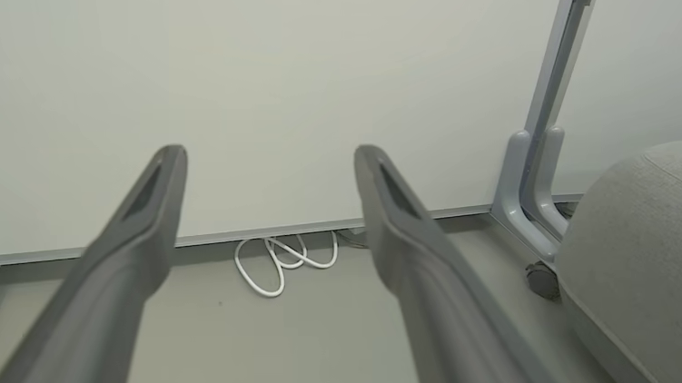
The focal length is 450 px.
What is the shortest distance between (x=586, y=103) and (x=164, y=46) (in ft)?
2.503

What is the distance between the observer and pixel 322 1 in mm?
607

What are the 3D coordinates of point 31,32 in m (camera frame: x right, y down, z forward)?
(-0.403, -0.205, 0.510)

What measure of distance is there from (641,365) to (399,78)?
1.569ft

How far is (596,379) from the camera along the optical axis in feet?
2.351

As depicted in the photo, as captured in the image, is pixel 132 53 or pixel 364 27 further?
pixel 364 27

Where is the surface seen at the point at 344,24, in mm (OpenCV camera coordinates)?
(7, -247, 636)

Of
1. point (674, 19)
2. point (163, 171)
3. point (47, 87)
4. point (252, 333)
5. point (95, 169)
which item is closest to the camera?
point (163, 171)

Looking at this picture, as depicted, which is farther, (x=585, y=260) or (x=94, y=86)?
(x=585, y=260)

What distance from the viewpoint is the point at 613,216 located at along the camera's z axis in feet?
1.999

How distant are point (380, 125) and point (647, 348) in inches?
17.48

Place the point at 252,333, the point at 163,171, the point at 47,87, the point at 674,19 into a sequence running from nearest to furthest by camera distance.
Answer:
1. the point at 163,171
2. the point at 47,87
3. the point at 252,333
4. the point at 674,19

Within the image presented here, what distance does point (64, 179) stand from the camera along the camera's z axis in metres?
0.634

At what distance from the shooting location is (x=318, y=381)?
66.4 centimetres

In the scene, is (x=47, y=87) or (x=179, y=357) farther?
(x=179, y=357)

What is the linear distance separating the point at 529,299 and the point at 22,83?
2.879ft

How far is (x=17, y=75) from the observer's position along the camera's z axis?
0.534m

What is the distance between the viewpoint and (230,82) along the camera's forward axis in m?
0.631

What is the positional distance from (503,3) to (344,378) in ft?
2.013

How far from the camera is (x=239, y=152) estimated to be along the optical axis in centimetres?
69.9

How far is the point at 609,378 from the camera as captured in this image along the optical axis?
0.717m

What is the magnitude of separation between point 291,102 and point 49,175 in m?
0.385

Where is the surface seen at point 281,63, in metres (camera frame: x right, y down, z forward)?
(-0.087, -0.191, 0.640)
